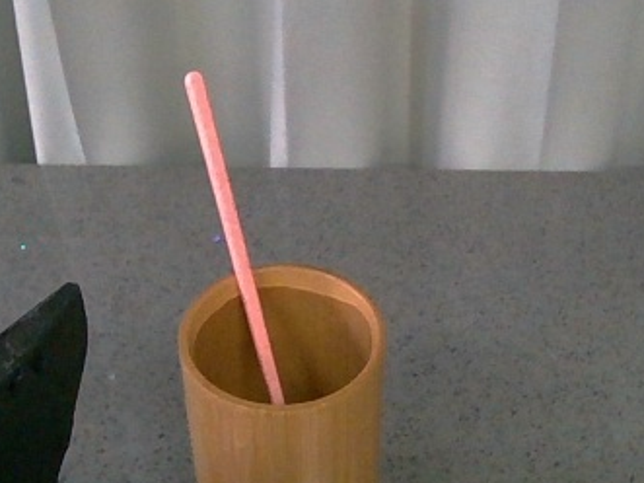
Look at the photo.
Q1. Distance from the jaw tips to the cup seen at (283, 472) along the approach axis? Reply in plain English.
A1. It's 0.112 m.

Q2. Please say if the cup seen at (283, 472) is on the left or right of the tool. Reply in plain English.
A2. Left, that's it.

